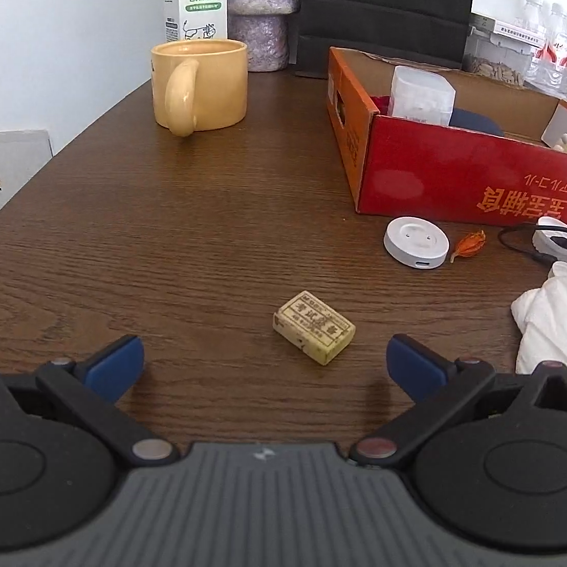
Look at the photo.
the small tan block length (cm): 3
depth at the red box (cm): 22
